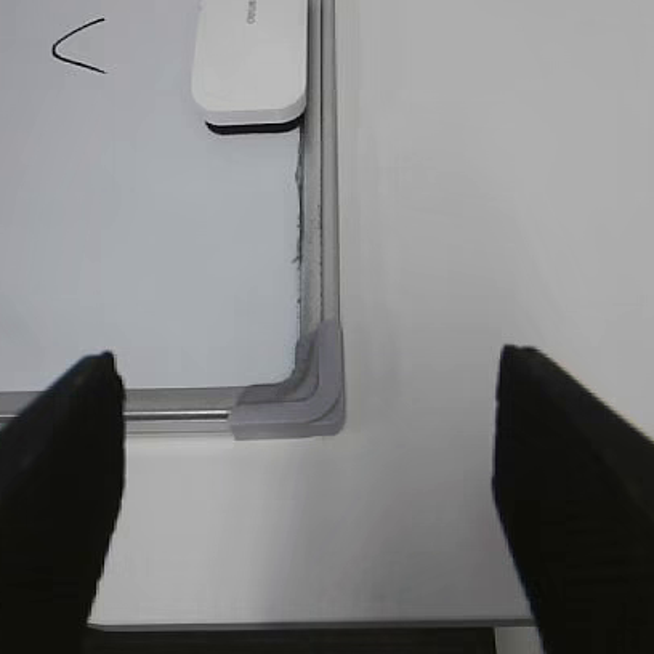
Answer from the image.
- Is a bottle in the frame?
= no
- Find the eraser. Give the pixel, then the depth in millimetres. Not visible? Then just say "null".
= (252, 37), 423 mm
